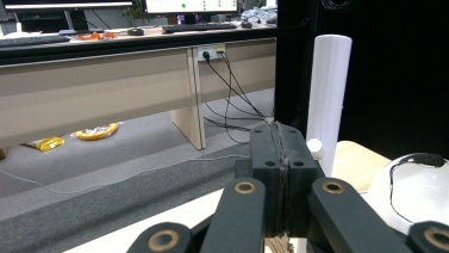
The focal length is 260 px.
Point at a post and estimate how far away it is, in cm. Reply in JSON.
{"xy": [328, 86], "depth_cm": 15.0}
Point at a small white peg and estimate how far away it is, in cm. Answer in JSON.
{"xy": [313, 147], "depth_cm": 10.4}
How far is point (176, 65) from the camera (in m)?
1.463
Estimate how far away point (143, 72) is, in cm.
138.2
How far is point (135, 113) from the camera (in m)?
1.437
